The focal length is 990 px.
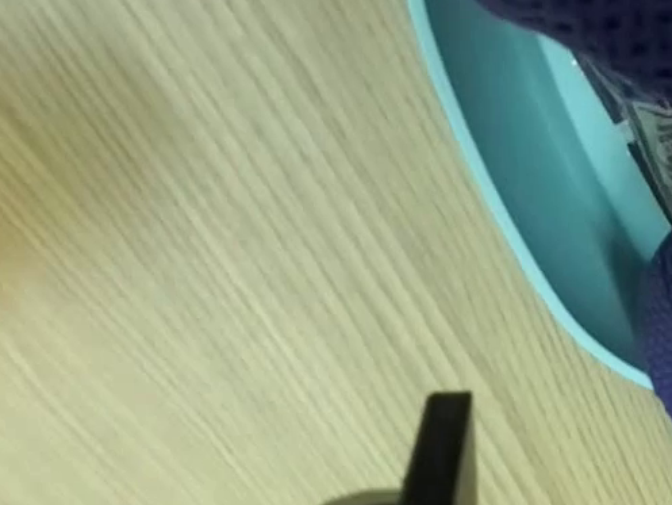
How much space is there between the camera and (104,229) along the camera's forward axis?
31.5cm

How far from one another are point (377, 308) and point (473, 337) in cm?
3.0

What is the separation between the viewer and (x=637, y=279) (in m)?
0.264

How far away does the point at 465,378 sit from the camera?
30.7 cm

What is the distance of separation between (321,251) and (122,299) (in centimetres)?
6.7

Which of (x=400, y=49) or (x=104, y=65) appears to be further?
(x=104, y=65)

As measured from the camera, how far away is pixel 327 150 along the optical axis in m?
0.282

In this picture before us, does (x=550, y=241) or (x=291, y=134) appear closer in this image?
(x=550, y=241)

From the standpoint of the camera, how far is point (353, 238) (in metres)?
0.294

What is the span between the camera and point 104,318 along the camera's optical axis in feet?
1.086

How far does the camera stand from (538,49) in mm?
248

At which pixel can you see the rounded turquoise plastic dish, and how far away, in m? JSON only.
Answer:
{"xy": [513, 127], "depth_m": 0.246}

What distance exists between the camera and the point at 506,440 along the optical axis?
0.315 m

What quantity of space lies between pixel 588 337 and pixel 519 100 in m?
0.064

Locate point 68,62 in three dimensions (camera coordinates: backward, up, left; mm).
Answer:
(-291, 50, 69)

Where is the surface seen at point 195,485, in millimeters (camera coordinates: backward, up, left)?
(-358, -81, 48)

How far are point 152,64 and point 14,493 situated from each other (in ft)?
0.587

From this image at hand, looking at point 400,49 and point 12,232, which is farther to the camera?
point 12,232
